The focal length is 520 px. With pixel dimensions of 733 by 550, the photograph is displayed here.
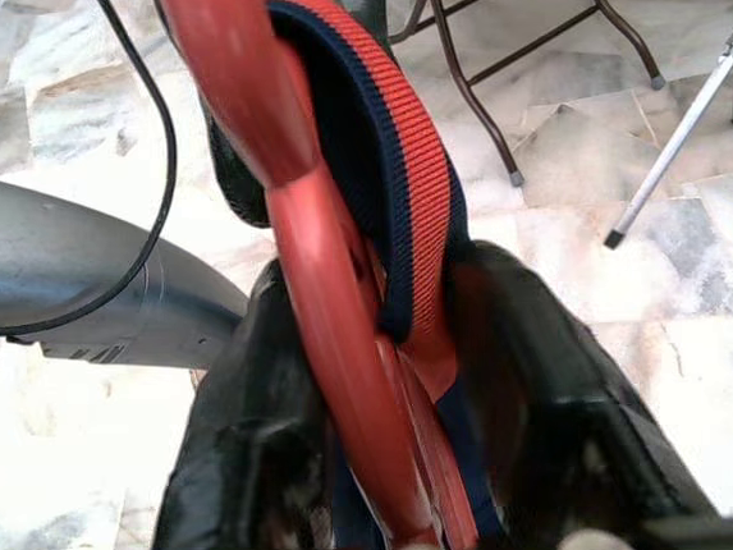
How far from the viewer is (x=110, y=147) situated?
50.43 inches

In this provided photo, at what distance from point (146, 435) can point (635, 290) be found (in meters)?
0.853

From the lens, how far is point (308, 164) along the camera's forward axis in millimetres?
61

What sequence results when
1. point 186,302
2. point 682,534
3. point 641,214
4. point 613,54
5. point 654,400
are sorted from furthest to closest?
point 613,54
point 641,214
point 654,400
point 186,302
point 682,534

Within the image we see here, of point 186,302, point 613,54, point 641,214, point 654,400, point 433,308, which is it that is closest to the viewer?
point 433,308

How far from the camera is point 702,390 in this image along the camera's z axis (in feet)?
2.478

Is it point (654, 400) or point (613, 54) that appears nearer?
point (654, 400)

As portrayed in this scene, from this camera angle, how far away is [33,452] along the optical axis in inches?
33.86

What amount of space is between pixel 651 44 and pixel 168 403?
1.299 m

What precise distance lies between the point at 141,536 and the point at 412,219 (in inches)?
34.49

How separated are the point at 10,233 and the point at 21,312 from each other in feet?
0.134

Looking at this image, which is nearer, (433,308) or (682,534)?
(682,534)

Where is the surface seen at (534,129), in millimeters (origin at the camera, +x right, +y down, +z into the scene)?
(362, -313, 1095)

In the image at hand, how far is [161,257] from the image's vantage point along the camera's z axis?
32.8 cm

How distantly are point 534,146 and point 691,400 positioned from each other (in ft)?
1.877

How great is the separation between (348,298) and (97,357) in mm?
310

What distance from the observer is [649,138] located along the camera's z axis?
1025 mm

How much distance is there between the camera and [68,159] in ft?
4.194

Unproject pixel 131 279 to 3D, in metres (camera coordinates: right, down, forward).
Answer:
(-0.128, 0.002, 0.279)

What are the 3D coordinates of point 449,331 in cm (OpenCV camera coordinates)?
(1.4, 0.9, 8.4)

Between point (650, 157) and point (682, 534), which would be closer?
point (682, 534)

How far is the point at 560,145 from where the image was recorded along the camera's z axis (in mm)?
1056

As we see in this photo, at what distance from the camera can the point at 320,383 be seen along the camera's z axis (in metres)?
0.061
